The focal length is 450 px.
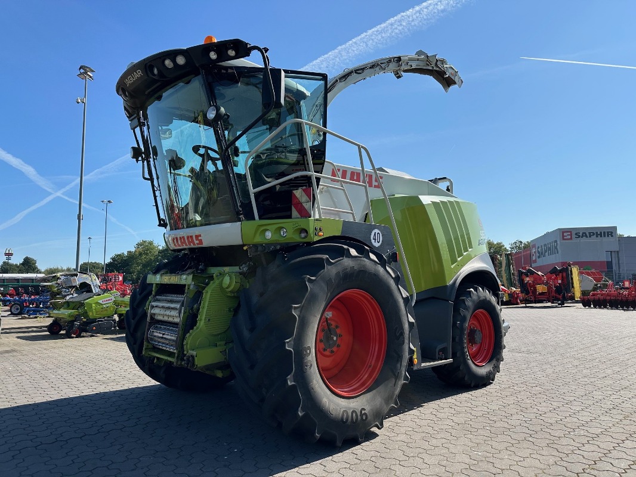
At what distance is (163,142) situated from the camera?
15.7 feet

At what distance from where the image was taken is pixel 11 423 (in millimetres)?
4480

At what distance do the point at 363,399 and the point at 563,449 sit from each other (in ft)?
5.44

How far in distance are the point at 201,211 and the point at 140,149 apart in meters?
1.32

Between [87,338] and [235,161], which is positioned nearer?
[235,161]

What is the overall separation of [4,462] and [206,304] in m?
1.91

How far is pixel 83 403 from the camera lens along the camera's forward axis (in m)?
5.18

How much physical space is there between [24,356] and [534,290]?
24.4 m

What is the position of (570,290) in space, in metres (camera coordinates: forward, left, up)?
(24.55, -13.88, -2.87)

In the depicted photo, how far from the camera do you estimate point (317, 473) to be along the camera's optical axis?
10.4 ft

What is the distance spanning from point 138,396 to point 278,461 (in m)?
2.89

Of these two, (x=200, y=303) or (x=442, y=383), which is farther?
(x=442, y=383)

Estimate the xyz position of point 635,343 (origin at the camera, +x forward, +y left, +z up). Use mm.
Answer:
(10070, -7176, -2365)

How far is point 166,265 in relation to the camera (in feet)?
18.0

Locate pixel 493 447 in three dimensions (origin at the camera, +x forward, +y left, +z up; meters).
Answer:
(3.67, -1.44, -1.72)

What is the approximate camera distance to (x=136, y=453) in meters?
3.58

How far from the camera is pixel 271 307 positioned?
11.2 ft

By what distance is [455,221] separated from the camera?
6.29 metres

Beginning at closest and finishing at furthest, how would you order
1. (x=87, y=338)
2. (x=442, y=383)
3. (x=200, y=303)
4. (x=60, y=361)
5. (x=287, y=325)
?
1. (x=287, y=325)
2. (x=200, y=303)
3. (x=442, y=383)
4. (x=60, y=361)
5. (x=87, y=338)

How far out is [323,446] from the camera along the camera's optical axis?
3656 millimetres

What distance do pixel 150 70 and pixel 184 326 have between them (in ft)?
8.04

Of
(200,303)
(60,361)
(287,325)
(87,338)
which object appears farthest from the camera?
(87,338)

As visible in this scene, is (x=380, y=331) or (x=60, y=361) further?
(x=60, y=361)
